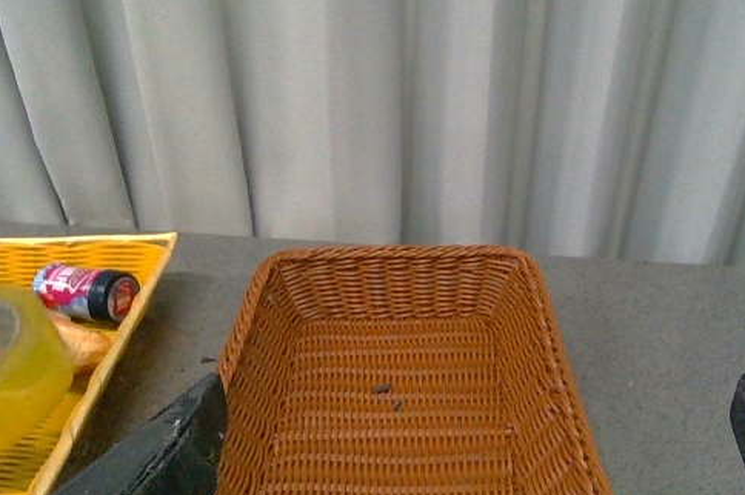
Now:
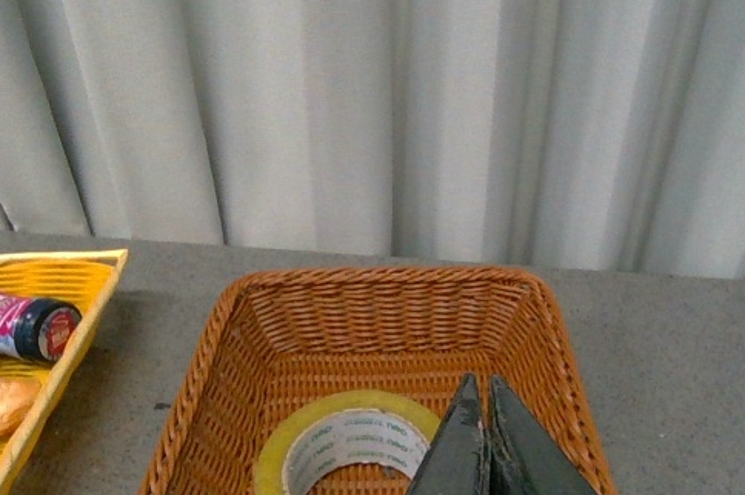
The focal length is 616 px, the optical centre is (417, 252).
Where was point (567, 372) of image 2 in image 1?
[547, 324]
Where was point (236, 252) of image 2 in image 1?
[264, 242]
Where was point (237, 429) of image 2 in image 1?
[273, 373]
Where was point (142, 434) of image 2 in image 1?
[192, 381]
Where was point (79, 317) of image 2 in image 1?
[138, 287]
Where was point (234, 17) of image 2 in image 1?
[268, 38]
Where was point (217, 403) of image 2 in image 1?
[257, 350]
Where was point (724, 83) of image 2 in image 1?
[686, 92]
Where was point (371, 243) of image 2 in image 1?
[383, 234]
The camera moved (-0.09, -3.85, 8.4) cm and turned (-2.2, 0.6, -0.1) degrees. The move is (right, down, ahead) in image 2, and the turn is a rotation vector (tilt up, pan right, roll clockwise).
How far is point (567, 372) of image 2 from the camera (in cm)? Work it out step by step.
Same point in image 1: (547, 324)
Lens distortion: small
With the camera's turn undone = (547, 324) rotated by (2.2, -0.6, 0.1) degrees = (540, 300)
Shift in y = 300 - 372 = -72 px
Pixels from centre = 300 - 252 = 48 px
Depth = (focal length * move down - pixels from centre * move ahead) / shift = (616 * (-3.85) - 48 * 8.4) / (-72) = (-2371.6 - 403.2) / (-72) = -2774.8 / (-72) = 38.5 cm
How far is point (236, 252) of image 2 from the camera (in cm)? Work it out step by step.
Same point in image 1: (264, 242)
Lens distortion: small
With the camera's turn undone = (264, 242) rotated by (2.2, -0.6, 0.1) degrees = (257, 218)
Shift in y = 218 - 252 = -34 px
Pixels from centre = 218 - 252 = -34 px
Depth = (focal length * move down - pixels from centre * move ahead) / shift = (616 * (-3.85) - (-34) * 8.4) / (-34) = (-2371.6 - (-285.6)) / (-34) = -2086 / (-34) = 61.4 cm
